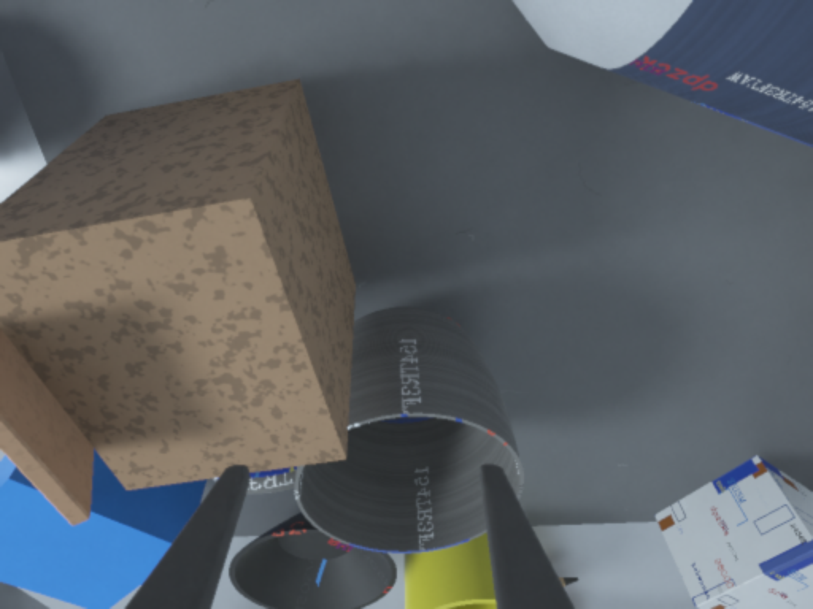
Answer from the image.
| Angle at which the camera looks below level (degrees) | 53 |
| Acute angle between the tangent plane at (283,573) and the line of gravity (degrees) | 44 |
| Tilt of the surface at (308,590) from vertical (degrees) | 43 |
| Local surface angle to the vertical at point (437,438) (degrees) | 11 |
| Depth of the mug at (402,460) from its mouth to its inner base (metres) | 0.056 |
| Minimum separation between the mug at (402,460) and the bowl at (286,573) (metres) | 0.047 |
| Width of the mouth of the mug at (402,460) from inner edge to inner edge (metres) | 0.072 |
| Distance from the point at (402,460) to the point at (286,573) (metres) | 0.120 |
